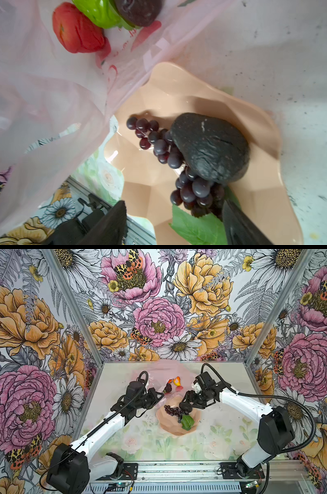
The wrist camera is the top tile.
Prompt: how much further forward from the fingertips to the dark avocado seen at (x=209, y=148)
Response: ~3 centimetres

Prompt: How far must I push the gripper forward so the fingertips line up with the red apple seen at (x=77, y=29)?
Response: ~21 centimetres

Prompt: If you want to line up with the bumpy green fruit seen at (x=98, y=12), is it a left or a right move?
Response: left

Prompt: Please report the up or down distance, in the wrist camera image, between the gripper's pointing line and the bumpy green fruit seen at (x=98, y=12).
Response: 14 centimetres up

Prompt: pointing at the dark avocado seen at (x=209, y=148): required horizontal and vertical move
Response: 3 centimetres right; 2 centimetres up

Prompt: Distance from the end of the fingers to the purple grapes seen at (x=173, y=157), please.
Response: ~7 centimetres

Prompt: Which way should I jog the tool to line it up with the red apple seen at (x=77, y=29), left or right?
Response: left

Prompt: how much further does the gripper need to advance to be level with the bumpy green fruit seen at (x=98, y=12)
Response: ~18 centimetres

